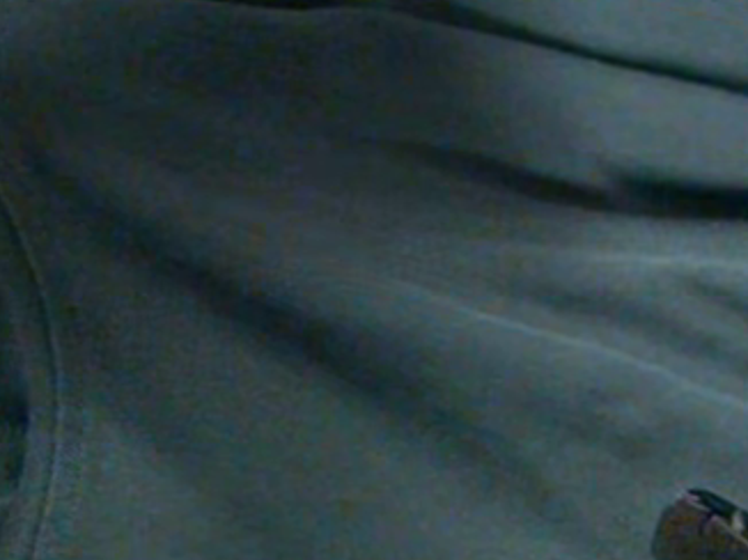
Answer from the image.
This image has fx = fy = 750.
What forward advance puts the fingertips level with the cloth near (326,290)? 0.103 m
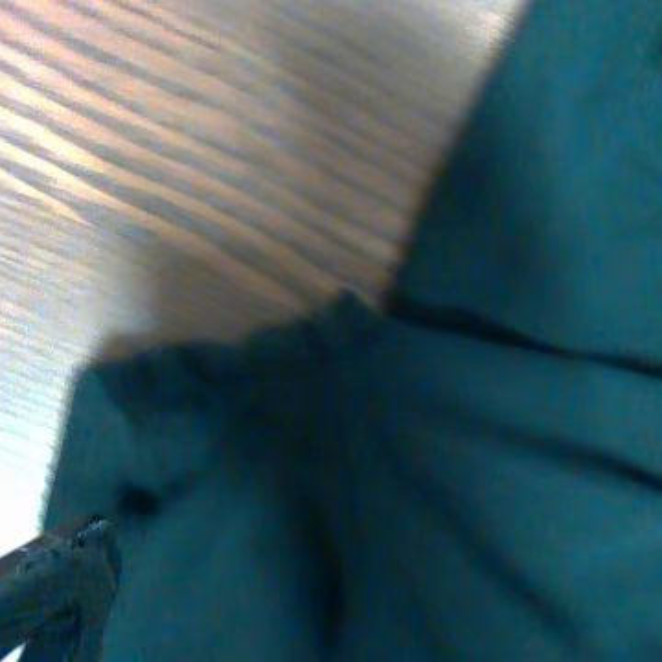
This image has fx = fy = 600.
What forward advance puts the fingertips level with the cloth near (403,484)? 0.098 m
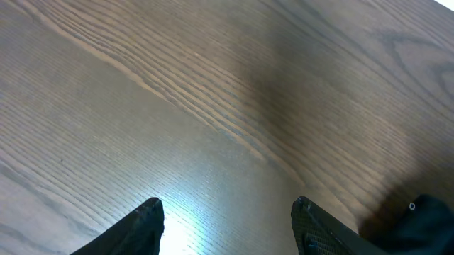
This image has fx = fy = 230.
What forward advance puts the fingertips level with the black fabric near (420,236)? 0.125 m
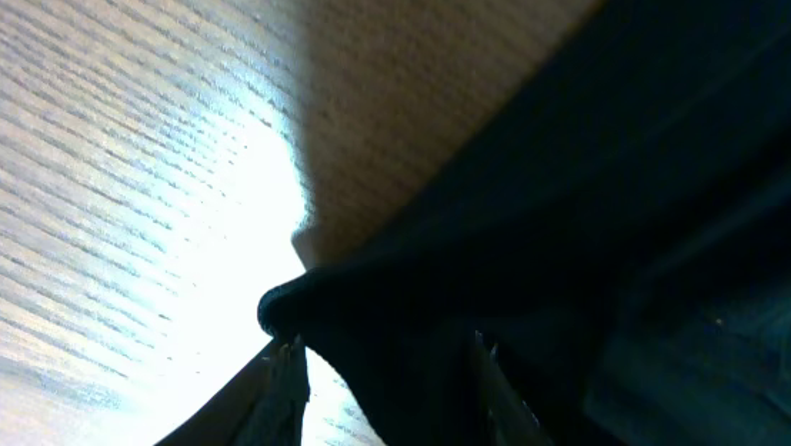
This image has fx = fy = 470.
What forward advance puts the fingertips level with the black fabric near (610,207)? 0.028 m
